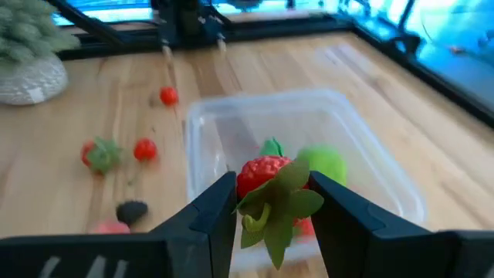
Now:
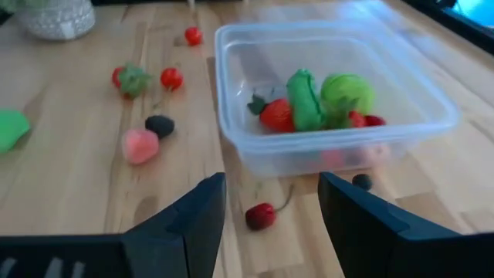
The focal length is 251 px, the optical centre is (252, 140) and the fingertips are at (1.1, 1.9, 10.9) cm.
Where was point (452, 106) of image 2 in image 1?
[418, 197]
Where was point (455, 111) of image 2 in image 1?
[420, 203]
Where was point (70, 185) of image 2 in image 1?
out of view
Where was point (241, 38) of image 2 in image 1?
[217, 112]
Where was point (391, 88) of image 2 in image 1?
[363, 162]
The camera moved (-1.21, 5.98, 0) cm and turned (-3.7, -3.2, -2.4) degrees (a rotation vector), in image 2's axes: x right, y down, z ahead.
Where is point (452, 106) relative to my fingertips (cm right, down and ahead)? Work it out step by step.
In image 1: (418, 197)
Lens distortion: small
With the camera's turn undone = (418, 197) rotated by (3.7, 3.2, 2.4) degrees = (434, 189)
Shift in y = 189 - 106 = 83 px
Pixels from centre = 189 - 140 = 49 px
Depth = (focal length * move down - pixels from centre * move ahead) / shift = (251 * 5.98 - 49 * 0) / 83 = (1500.98 - 0) / 83 = 1500.98 / 83 = 18.1 cm
Right of the camera ~ 14.7 cm
Down from the camera ~ -2.4 cm
Offset = (right, down, depth) - fingertips = (14.7, -2.4, 18.1) - (1.1, 1.9, 10.9) = (13.6, -4.3, 7.2) cm
Between the fingers? no
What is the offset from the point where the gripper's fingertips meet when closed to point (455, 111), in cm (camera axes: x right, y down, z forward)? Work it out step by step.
In image 1: (420, 203)
Lens distortion: small
With the camera's turn undone = (420, 203) rotated by (3.7, 3.2, 2.4) degrees = (436, 196)
Shift in y = 196 - 111 = 85 px
Pixels from centre = 196 - 140 = 56 px
Depth = (focal length * move down - pixels from centre * move ahead) / shift = (251 * 5.98 - 56 * 0) / 85 = (1500.98 - 0) / 85 = 1500.98 / 85 = 17.7 cm
Right of the camera ~ 14.5 cm
Down from the camera ~ -2.0 cm
Offset = (right, down, depth) - fingertips = (14.5, -2.0, 17.7) - (1.1, 1.9, 10.9) = (13.4, -3.9, 6.8) cm
Between the fingers? no
